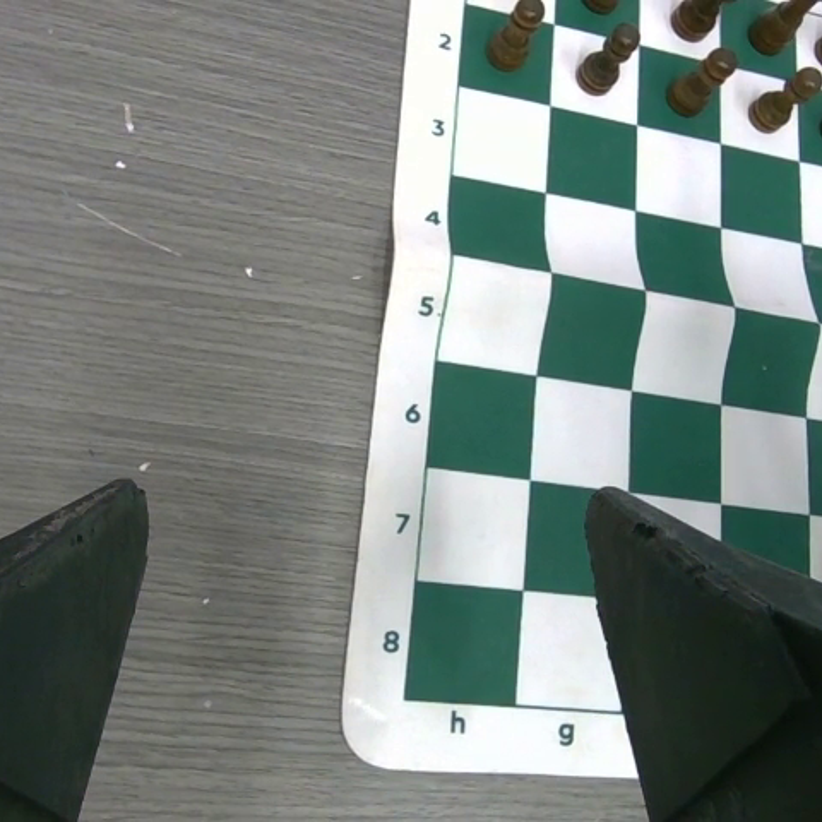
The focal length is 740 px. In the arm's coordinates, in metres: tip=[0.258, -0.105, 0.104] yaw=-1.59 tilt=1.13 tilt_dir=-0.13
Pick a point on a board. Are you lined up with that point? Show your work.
Board: pixel (726, 321)
Spot straight below the gripper: (304, 538)
Gap right in the picture ≈ 0.154 m
Gap up in the picture ≈ 0.081 m
Picture right, in the arm's axes = (cos(yaw), sin(yaw)) = (cos(-1.59), sin(-1.59)) = (-0.019, -1.000)
Picture up, in the arm's axes = (-sin(yaw), cos(yaw)) = (1.000, -0.019)
Move = gap right · picture right + gap up · picture up = 0.154 · (-0.019, -1.000) + 0.081 · (1.000, -0.019) = (0.078, -0.156) m
Goal = tip + move = (0.258, -0.105) + (0.078, -0.156) = (0.336, -0.261) m
Length of the move = √(0.078² + (-0.156)²) = 0.174 m
Lined up (within 0.02 m)? 0.174 ≥ 0.02, so no
